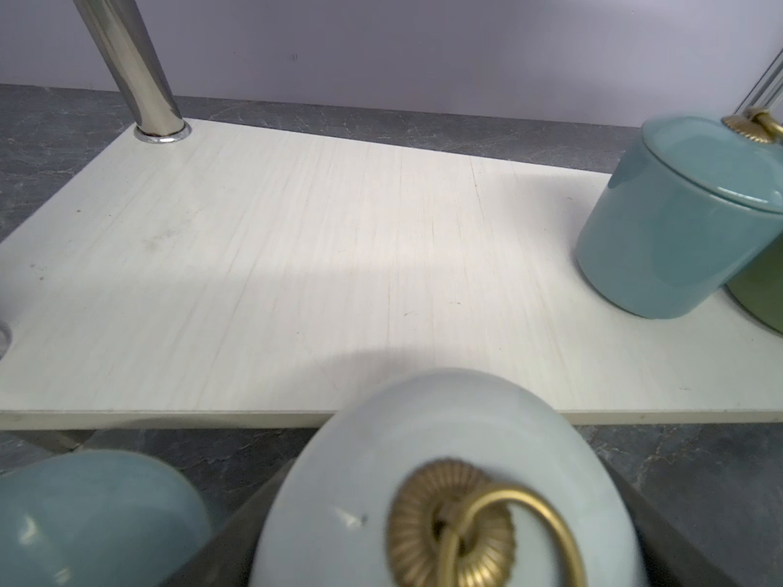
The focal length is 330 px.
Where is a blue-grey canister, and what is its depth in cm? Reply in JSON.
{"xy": [710, 186], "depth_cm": 13.3}
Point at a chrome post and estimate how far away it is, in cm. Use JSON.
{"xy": [136, 52], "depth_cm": 18.3}
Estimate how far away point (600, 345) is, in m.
0.17
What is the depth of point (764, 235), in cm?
14.0
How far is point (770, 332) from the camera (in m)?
0.20
